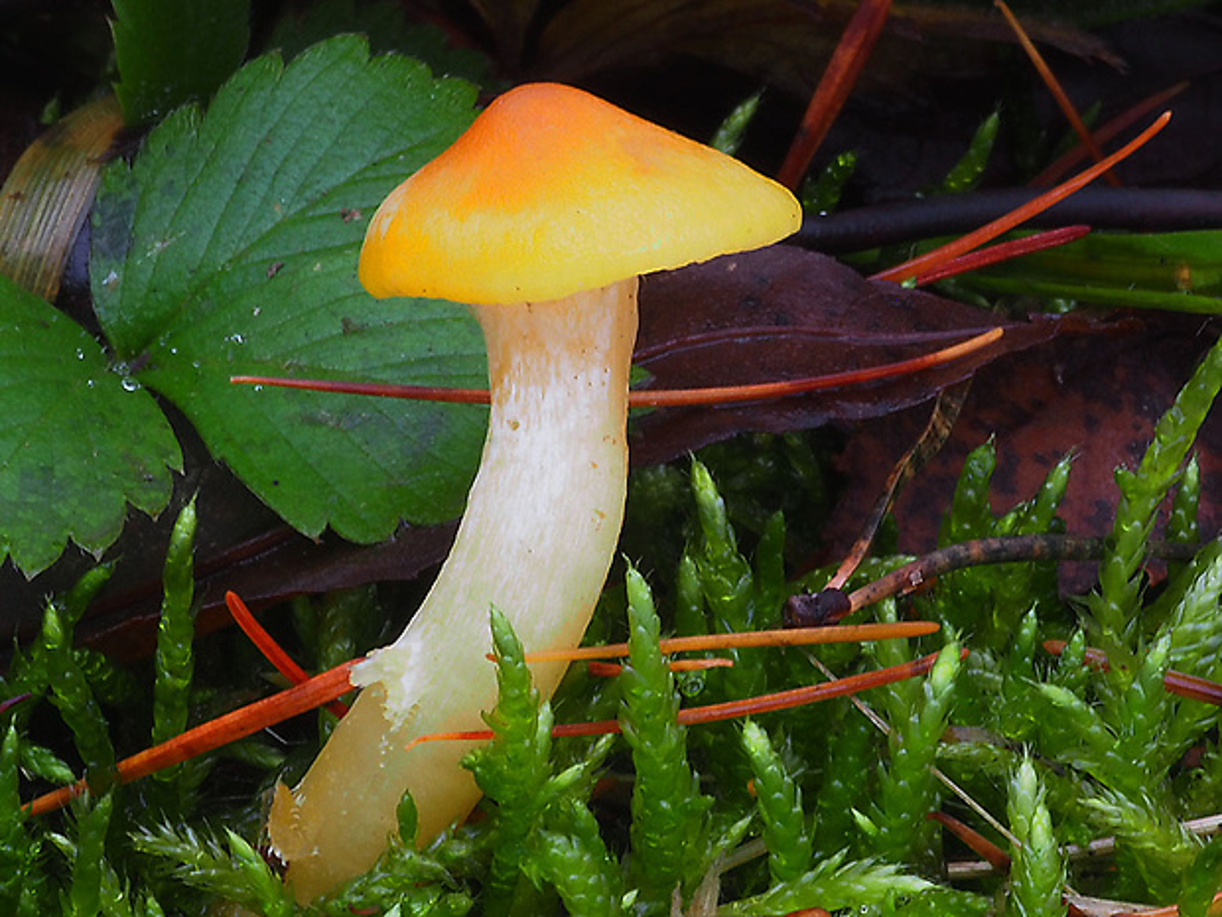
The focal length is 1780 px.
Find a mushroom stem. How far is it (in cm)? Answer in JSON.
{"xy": [487, 563], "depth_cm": 8.4}
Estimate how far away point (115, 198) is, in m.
0.100
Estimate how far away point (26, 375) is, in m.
0.093
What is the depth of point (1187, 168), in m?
0.122
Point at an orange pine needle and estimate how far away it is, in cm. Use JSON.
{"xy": [661, 399], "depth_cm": 9.8}
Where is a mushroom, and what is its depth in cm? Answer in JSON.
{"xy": [546, 426], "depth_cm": 8.3}
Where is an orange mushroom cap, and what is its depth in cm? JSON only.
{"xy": [562, 206], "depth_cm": 7.6}
